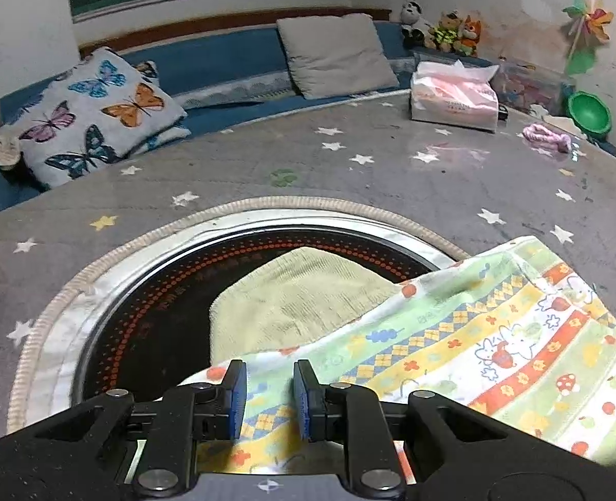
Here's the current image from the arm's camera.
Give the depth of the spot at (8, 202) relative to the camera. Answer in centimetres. 92.0
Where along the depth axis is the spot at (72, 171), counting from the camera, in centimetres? 106.9
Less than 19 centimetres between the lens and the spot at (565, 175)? no
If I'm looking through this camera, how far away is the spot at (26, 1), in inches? 41.2
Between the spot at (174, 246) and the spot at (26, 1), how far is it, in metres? 1.732
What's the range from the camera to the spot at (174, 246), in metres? 0.270
